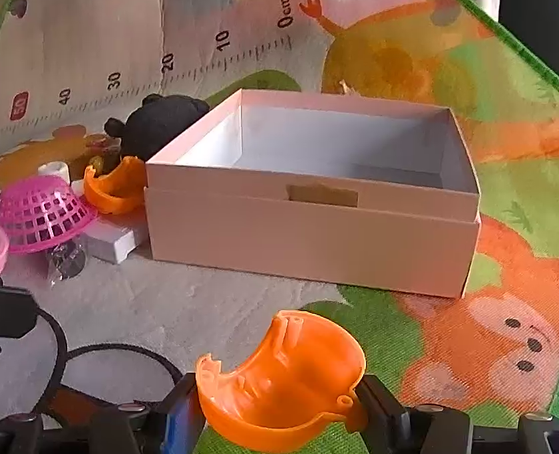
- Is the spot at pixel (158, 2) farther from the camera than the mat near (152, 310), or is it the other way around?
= spot at pixel (158, 2)
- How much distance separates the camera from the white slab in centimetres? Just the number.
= 30.8
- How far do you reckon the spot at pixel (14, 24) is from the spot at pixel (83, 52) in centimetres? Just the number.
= 20.2
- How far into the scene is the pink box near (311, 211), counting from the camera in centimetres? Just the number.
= 27.6
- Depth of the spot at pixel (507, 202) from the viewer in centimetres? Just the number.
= 39.7
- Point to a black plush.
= (158, 121)
